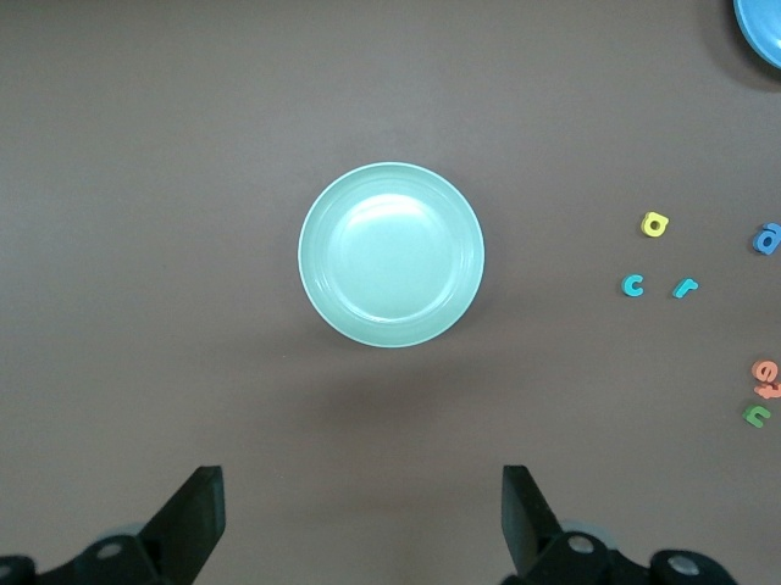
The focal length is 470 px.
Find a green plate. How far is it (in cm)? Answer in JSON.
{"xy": [392, 252], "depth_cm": 51.7}
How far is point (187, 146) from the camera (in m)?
0.503
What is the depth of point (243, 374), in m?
0.541
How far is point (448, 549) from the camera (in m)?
0.578
